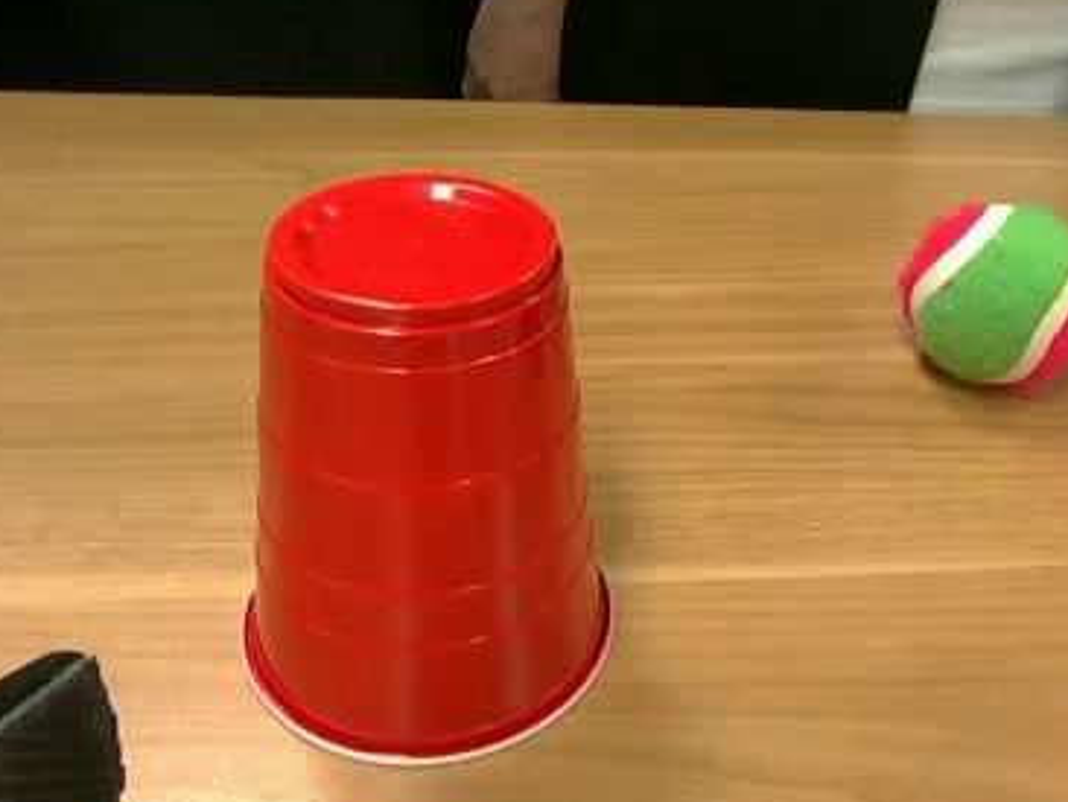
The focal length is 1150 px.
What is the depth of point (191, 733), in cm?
26.5
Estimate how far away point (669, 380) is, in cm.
40.1
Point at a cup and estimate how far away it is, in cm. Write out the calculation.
Pixel: (430, 610)
Endpoints: (427, 176), (427, 762)
Span in the image = 762 - 176 = 586 px
Actual span ≈ 13.5 cm
Distance = focal length * actual span / span in the image = 1150 * 13.5 / 586 = 26.5 cm
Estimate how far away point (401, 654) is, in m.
0.253
